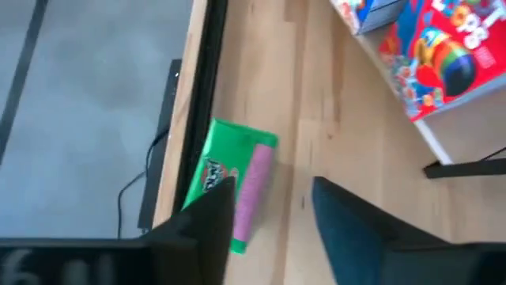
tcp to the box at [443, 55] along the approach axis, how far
0.083 m

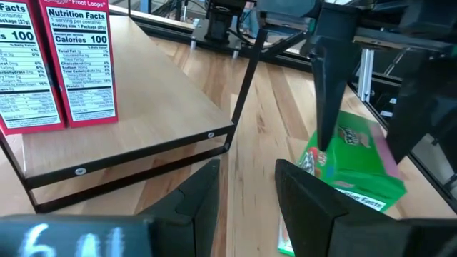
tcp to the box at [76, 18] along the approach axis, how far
0.085 m

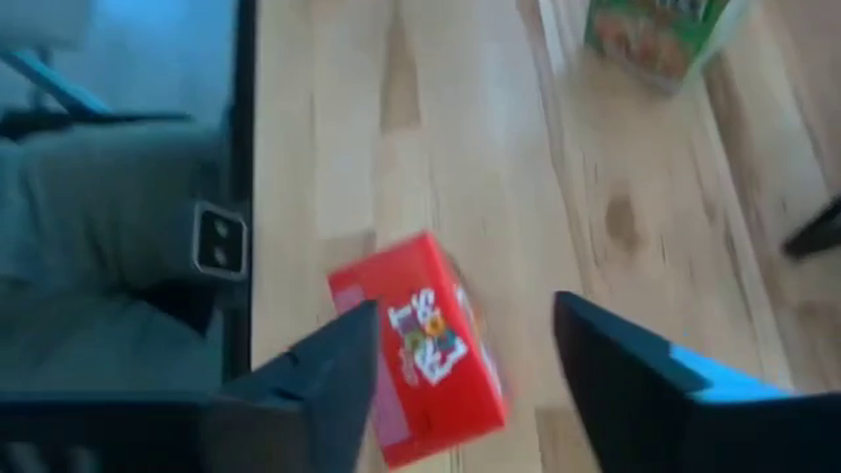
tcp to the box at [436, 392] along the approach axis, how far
0.014 m

